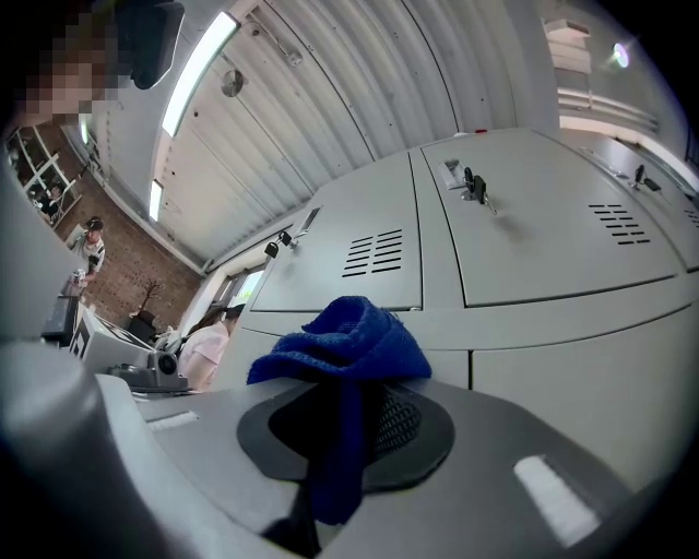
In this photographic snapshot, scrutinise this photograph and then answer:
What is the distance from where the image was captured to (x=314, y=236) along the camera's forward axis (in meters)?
0.283

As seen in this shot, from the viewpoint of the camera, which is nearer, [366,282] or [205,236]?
[366,282]

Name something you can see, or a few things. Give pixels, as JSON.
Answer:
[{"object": "cloth", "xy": [352, 337]}]

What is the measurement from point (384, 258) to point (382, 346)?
10.5 centimetres

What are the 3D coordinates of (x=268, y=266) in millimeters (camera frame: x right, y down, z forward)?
(-162, -28, 313)

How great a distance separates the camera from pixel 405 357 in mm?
85

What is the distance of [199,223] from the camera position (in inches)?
91.56

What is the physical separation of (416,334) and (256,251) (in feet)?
8.626

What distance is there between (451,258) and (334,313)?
106 mm

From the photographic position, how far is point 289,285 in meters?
0.228

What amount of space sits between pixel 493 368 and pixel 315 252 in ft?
0.788

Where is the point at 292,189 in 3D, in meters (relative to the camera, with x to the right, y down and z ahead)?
(-0.632, -1.022, 1.653)

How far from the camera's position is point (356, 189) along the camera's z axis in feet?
1.066

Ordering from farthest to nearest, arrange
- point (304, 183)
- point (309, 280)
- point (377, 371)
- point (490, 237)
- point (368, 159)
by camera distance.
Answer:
1. point (304, 183)
2. point (368, 159)
3. point (309, 280)
4. point (490, 237)
5. point (377, 371)

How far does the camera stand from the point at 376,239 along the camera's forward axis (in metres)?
0.191

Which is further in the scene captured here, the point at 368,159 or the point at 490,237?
the point at 368,159

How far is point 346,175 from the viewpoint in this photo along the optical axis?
0.446m

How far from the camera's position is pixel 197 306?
2.613 metres
